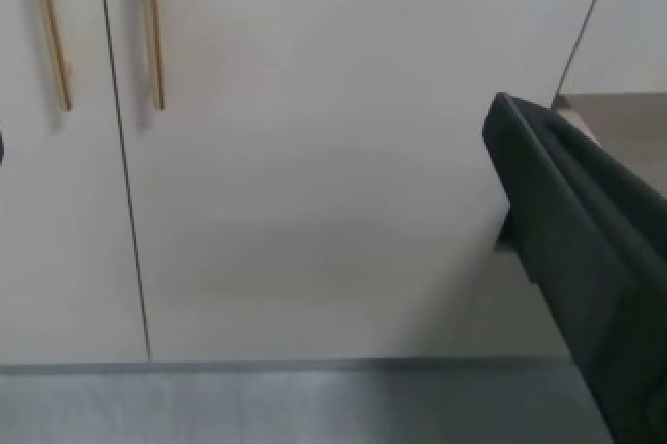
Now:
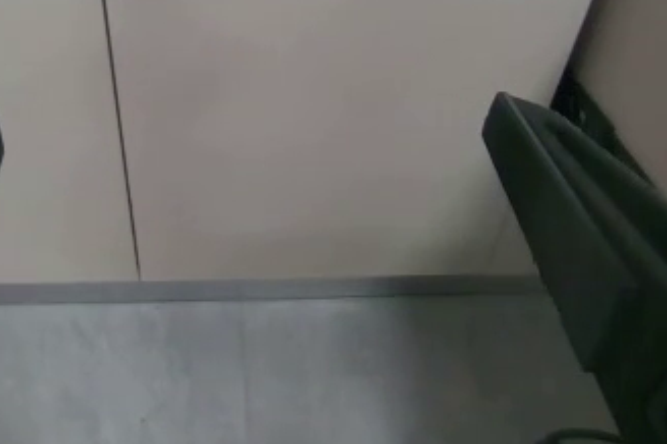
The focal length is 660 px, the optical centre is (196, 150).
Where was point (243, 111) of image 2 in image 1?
[240, 236]
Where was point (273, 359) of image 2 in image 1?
[267, 426]
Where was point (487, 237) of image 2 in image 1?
[453, 327]
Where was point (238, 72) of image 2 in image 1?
[236, 208]
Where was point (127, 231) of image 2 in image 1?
[139, 323]
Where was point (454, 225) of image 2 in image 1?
[424, 318]
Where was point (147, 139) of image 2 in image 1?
[158, 256]
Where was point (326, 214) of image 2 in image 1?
[312, 311]
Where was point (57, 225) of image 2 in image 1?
[80, 319]
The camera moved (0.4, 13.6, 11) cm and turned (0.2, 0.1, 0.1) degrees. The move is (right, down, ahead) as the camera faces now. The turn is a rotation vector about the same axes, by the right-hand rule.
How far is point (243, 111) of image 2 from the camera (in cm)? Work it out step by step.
Same point in image 1: (240, 236)
Lens distortion: small
Corrected for the turn = (240, 236) rotated by (-0.2, -0.1, -0.1) degrees = (239, 238)
Disparity in y = 238 − 111 = 127 px
Pixels from centre = 238 − 150 = 88 px
Depth = (focal length × move down − pixels from centre × move ahead) ÷ disparity = (660 × 13.6 − 88 × 11) ÷ 127 = (8976 − 968) ÷ 127 = 8008 ÷ 127 = 63.1 cm
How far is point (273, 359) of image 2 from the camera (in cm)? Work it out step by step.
Same point in image 1: (267, 426)
Lens distortion: small
Corrected for the turn = (267, 426) rotated by (-0.2, -0.1, -0.1) degrees = (266, 429)
Disparity in y = 429 − 359 = 70 px
Pixels from centre = 429 − 150 = 279 px
Depth = (focal length × move down − pixels from centre × move ahead) ÷ disparity = (660 × 13.6 − 279 × 11) ÷ 70 = (8976 − 3069) ÷ 70 = 5907 ÷ 70 = 84.4 cm
